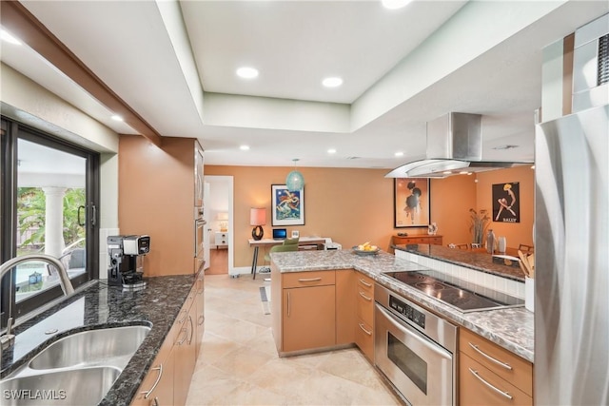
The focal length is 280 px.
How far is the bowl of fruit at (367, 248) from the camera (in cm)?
323.2
